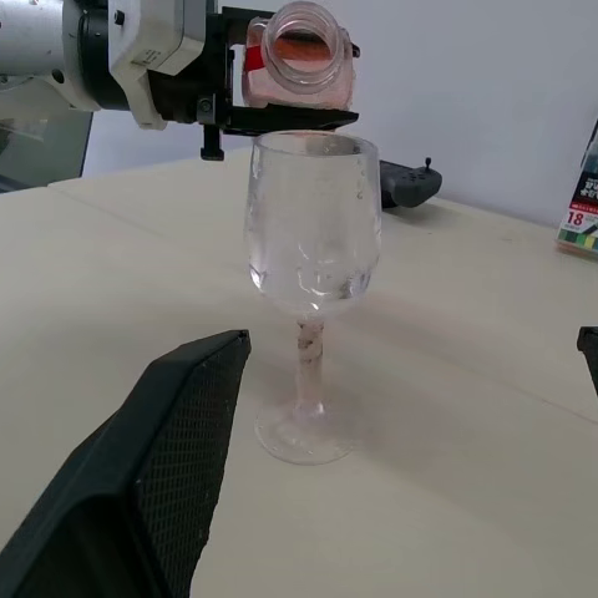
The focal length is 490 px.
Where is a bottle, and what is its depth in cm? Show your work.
Pixel: (299, 52)
Edge pixels: (245, 53), (351, 56)
Size in pixels = √((351 − 245)² + (56 − 53)²) = 106 px
Real size ≈ 5.7 cm
Distance from the camera = focal length × real size / size in pixels = 490 × 5.7 / 106 = 26.3 cm
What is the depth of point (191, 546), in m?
0.071
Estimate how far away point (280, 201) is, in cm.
23.0
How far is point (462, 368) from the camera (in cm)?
37.3
